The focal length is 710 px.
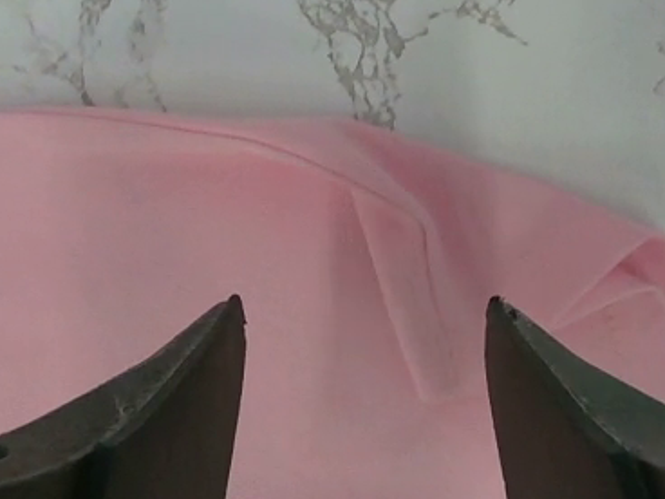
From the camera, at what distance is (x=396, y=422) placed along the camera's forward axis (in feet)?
0.676

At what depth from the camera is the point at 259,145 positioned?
0.682ft

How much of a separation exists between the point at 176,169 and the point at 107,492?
144mm

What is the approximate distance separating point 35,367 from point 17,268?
3.0 cm

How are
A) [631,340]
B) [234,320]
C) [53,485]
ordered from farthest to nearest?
[631,340] > [234,320] > [53,485]

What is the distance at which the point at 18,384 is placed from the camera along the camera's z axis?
0.698 feet

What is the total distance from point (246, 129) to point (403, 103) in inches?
1.84

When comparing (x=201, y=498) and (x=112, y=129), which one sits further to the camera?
(x=112, y=129)

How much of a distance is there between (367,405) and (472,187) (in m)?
0.070

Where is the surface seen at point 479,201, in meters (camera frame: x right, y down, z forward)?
(0.043, -0.014, 0.204)

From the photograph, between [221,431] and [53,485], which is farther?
[221,431]

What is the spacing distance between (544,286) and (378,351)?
0.052 metres

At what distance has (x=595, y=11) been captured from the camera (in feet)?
0.662

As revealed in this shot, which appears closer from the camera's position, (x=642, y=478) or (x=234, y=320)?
(x=642, y=478)

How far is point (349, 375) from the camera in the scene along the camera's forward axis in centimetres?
20.7

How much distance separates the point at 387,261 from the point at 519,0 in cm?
8.6

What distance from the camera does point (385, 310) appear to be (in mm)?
206

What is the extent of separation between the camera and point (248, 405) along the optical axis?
0.209 m

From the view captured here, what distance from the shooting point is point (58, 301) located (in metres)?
0.212

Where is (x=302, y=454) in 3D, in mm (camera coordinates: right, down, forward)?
(-8, 59, 208)

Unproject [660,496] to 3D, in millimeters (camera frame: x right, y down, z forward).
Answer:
(28, 21, 60)

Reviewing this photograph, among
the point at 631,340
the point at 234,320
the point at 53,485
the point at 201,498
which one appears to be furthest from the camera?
the point at 631,340

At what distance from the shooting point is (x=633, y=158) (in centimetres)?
20.1
